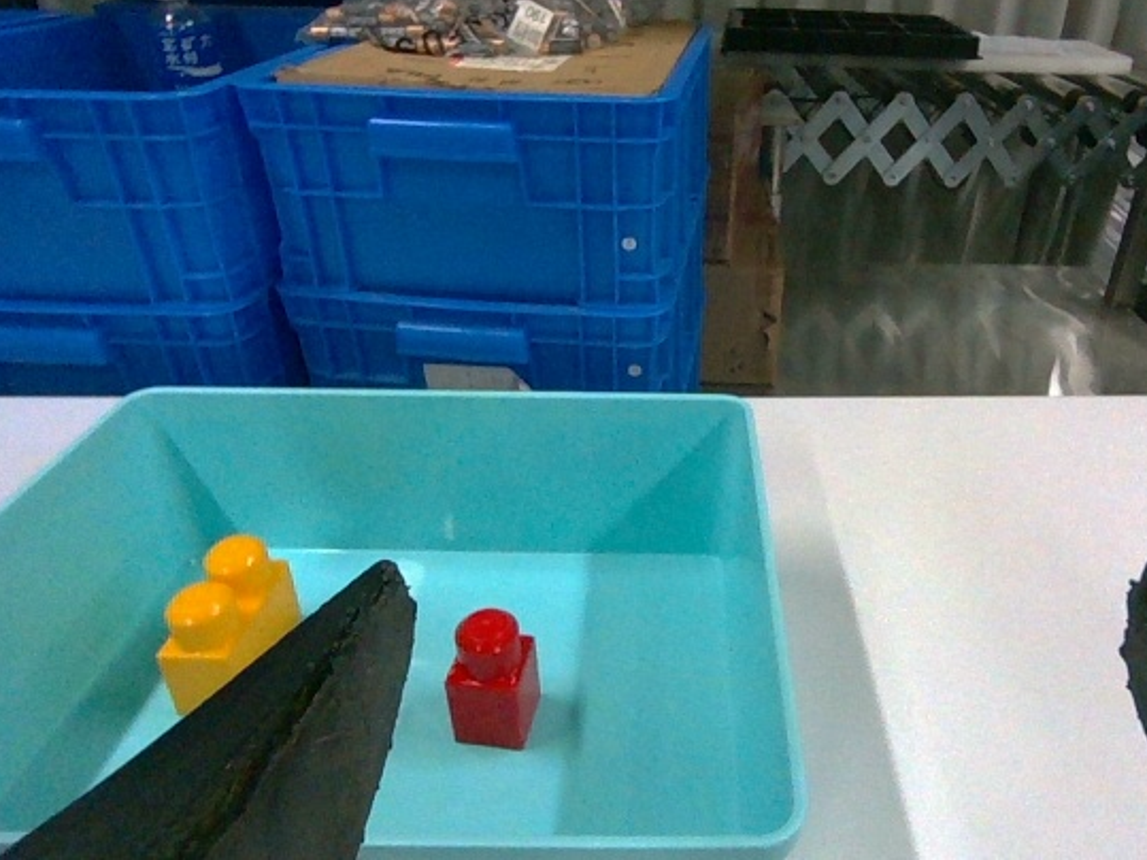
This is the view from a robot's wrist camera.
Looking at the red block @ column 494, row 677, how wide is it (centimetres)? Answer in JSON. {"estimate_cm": 4}
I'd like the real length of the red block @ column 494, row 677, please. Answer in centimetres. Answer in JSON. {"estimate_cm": 6}
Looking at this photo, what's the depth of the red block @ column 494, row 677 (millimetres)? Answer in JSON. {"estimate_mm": 351}
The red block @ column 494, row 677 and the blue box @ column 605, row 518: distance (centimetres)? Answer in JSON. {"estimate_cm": 13}
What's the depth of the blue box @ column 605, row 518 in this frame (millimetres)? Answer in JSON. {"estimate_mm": 466}
